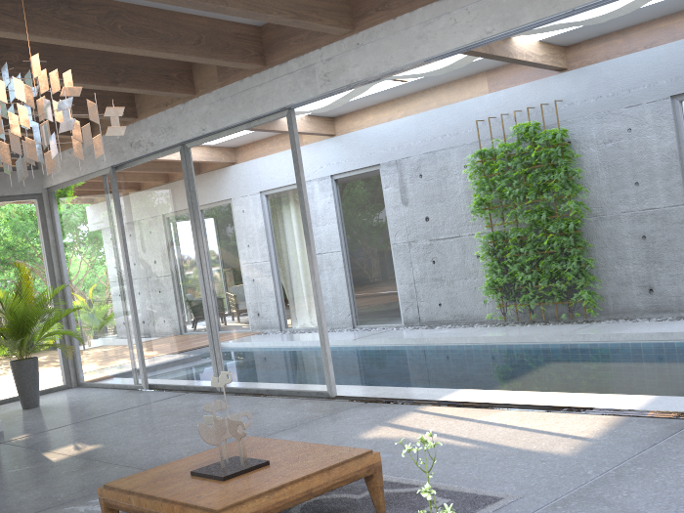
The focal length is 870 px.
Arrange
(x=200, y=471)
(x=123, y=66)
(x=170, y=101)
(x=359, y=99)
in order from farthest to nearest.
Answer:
(x=359, y=99) > (x=170, y=101) > (x=123, y=66) > (x=200, y=471)

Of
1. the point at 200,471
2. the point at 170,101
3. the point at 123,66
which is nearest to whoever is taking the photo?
the point at 200,471

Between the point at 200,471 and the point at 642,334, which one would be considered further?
the point at 642,334

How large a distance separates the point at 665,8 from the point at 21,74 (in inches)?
262

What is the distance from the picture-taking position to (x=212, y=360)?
31.1 feet

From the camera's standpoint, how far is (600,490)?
443cm

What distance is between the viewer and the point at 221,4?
245 inches

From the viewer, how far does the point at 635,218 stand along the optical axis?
10.2 meters

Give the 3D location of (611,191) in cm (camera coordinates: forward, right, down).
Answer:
(1035, 319, -78)

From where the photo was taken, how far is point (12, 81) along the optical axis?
3.85m

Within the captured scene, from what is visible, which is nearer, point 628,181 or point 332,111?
point 628,181

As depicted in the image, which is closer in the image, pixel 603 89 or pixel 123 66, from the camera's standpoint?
pixel 123 66

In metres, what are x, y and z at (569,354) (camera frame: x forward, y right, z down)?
(9.00, 2.35, 1.01)

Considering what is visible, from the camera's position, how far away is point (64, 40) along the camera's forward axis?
6.66 meters

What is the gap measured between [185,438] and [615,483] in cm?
388

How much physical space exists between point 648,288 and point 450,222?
9.78 feet

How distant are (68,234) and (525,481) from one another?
8272 mm

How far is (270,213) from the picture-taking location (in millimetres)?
8476

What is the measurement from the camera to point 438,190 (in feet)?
40.2

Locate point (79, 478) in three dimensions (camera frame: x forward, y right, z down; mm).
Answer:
(6337, -1933, 1634)

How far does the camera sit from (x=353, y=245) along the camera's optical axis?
13725 mm

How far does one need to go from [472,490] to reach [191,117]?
5.57m

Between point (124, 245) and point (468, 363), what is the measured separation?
4.33 metres
